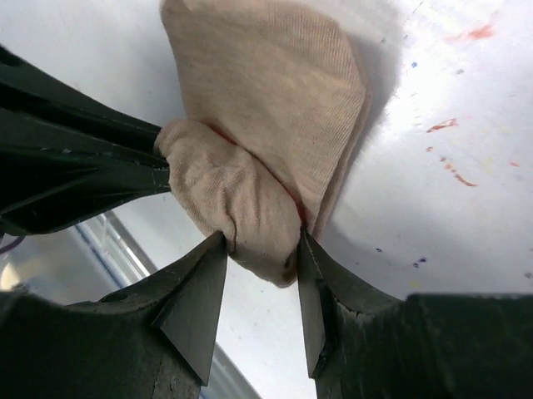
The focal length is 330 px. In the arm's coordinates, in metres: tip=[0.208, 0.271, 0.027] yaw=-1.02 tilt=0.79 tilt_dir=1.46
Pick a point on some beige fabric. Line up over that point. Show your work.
Beige fabric: at (271, 78)
Spot straight below the gripper: (261, 238)
Offset right in the picture ≈ 0.005 m
Offset up in the picture ≈ 0.069 m
Picture right, in the arm's axes = (cos(yaw), sin(yaw)) = (cos(-1.02), sin(-1.02)) = (0.523, -0.852)
Picture up, in the arm's axes = (-sin(yaw), cos(yaw)) = (0.852, 0.523)
Move = offset right × picture right + offset up × picture up = 0.005 × (0.523, -0.852) + 0.069 × (0.852, 0.523) = (0.061, 0.032) m
Goal = tip + move = (0.208, 0.271) + (0.061, 0.032) = (0.269, 0.303) m
Distance to move = √(0.061² + 0.032²) = 0.069 m
Lined up before the move (within 0.02 m)? 0.069 ≥ 0.02, so no
